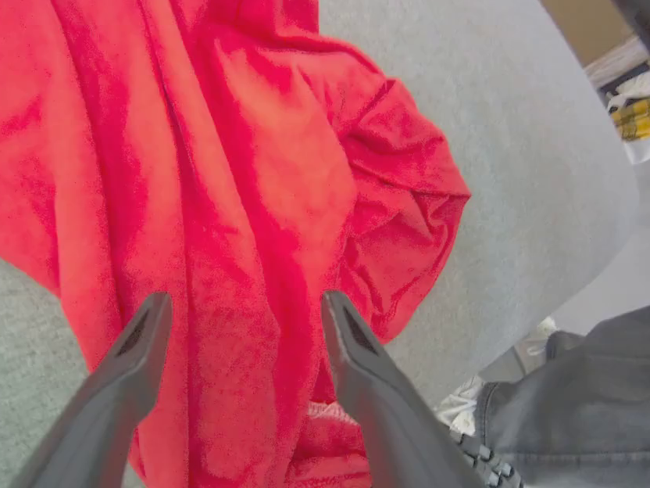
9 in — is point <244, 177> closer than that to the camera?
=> Yep
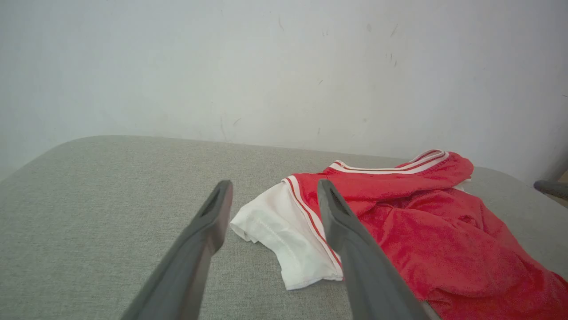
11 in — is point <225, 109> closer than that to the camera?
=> Nope
